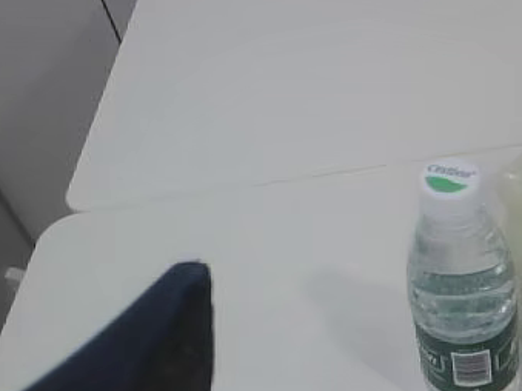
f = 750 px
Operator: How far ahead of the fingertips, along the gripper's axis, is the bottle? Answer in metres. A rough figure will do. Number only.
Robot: 0.23
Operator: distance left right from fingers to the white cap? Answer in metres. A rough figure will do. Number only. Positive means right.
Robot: 0.04
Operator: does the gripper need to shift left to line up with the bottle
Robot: no
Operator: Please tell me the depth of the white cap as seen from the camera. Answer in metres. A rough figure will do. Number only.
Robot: 0.36
